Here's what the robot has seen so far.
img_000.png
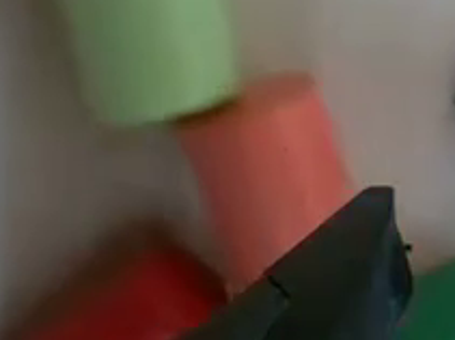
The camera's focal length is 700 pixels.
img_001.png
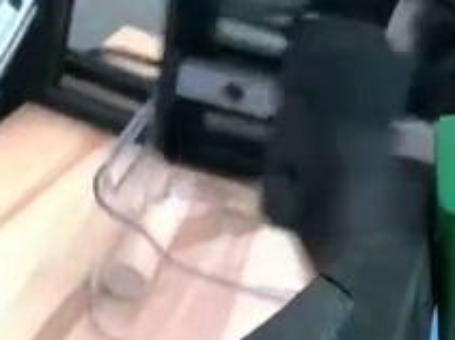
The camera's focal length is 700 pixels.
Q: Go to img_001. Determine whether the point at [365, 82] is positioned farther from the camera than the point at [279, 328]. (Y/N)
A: Y
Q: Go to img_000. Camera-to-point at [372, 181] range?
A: 6.5 inches
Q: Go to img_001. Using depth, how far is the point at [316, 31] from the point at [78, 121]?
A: 19.0 inches
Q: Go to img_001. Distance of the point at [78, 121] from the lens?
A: 24.9 inches
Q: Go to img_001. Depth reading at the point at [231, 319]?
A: 19.5 inches
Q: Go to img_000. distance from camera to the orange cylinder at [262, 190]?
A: 5.4 inches
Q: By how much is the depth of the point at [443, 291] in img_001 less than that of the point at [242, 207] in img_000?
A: 2.0 inches
